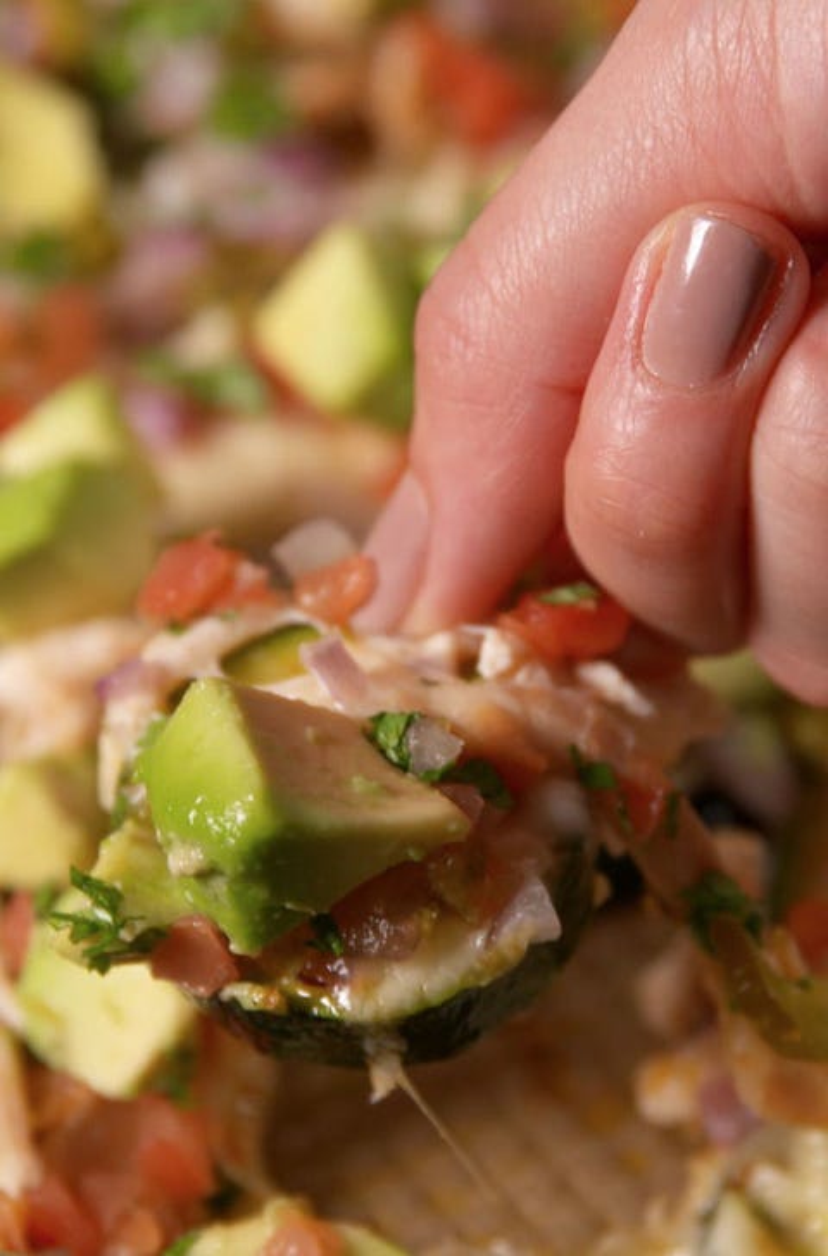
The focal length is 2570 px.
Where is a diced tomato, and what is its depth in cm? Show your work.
Position in the image: (200, 580)
Opposite edges: (138, 594), (266, 573)
Size in the image = sqrt((266 - 138)^2 + (594 - 573)^2) = 130 px
Physical size ≈ 1.1 cm
Depth = focal length * physical size / size in the image = 2570 * 1.1 / 130 = 21.7 cm
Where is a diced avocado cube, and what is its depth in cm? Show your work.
Position in the image: (280, 810)
Opposite edges: (138, 772), (456, 841)
Size in the image = sqrt((456 - 138)^2 + (841 - 772)^2) = 325 px
Physical size ≈ 2.2 cm
Depth = focal length * physical size / size in the image = 2570 * 2.2 / 325 = 17.4 cm
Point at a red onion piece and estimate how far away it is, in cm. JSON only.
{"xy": [313, 547], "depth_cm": 21.6}
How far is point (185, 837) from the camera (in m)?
0.18
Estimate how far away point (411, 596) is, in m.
0.21
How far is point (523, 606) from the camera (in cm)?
20.4
